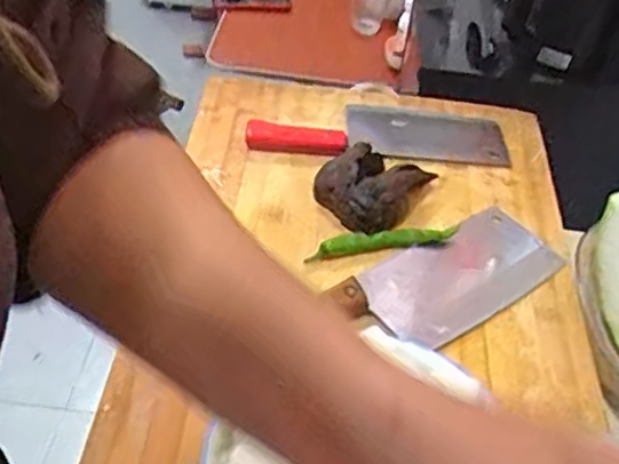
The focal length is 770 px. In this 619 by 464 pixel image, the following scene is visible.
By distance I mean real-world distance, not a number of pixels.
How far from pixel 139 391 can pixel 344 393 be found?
0.349 m

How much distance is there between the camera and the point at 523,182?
732 mm

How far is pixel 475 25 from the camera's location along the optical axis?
3.752ft

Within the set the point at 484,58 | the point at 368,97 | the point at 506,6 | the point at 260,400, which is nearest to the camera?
the point at 260,400

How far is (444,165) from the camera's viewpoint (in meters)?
0.732

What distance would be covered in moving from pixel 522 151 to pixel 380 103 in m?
0.155

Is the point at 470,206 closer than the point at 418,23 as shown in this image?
Yes

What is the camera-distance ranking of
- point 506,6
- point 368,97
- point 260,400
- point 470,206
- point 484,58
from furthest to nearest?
point 484,58, point 506,6, point 368,97, point 470,206, point 260,400

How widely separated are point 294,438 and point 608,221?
444mm

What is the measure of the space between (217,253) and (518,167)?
545 millimetres

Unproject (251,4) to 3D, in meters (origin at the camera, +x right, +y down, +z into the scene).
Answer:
(-0.141, -0.552, 1.857)

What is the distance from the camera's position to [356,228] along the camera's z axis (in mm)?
678

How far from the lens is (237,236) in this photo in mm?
270

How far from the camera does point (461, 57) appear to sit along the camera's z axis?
1219mm

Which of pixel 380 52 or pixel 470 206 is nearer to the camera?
pixel 470 206

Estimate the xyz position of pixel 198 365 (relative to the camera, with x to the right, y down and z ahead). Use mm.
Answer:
(-36, 43, 247)

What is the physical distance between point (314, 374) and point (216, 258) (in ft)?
0.202

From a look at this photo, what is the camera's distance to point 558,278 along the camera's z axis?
661mm

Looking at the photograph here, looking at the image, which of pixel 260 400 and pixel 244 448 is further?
pixel 244 448

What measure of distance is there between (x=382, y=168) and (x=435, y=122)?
105mm

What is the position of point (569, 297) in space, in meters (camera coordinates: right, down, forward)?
(0.220, 0.056, 0.644)

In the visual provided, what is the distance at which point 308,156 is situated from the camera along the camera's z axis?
2.434ft

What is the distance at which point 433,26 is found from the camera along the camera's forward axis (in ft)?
4.243
